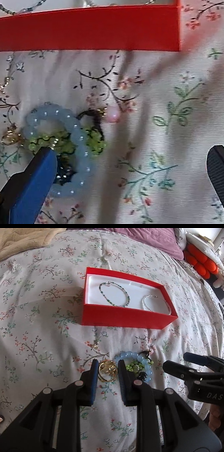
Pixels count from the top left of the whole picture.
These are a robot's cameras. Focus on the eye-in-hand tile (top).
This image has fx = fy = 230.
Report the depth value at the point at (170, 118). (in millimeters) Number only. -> 156
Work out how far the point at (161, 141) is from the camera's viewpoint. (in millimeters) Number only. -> 155
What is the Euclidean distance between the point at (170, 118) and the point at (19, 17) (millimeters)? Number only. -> 124
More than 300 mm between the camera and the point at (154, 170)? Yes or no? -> no
